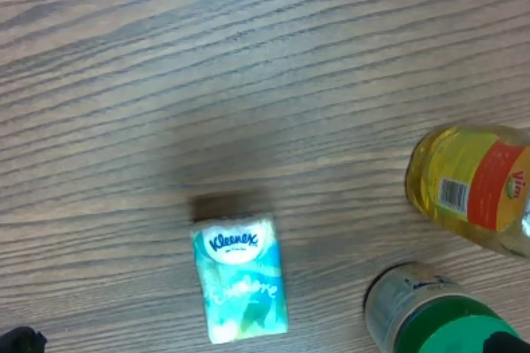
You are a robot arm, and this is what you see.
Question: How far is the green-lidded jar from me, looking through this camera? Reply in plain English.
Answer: From where the picture was taken, the green-lidded jar is about 22.9 centimetres away.

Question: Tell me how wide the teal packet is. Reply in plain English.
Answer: A grasp on the teal packet requires a jaw opening of about 4.9 centimetres.

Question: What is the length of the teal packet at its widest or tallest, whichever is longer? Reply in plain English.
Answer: The object referred to as the teal packet is roughly 7.5 centimetres long.

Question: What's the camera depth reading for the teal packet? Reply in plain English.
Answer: The camera sees the teal packet at a depth of 26.3 centimetres.

